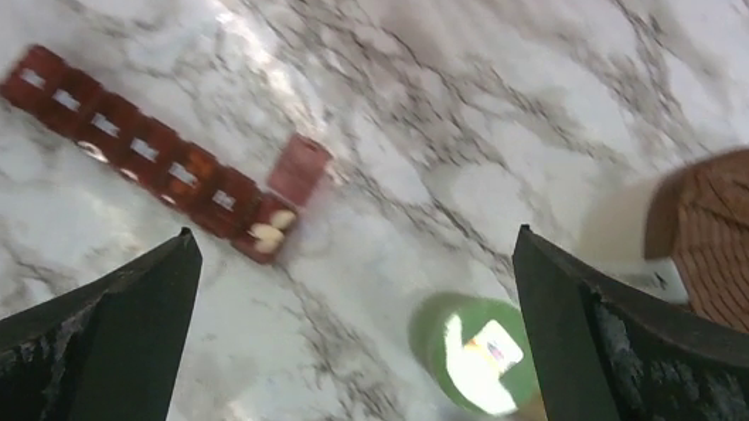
Check: the sticker seen at [492, 343] lies to the left of the end effector?
a: Yes b: No
Answer:
b: No
Give the along-axis distance from the fingertip plane to the sticker seen at [492, 343]. I need it in cm.
Answer:
1.9 centimeters
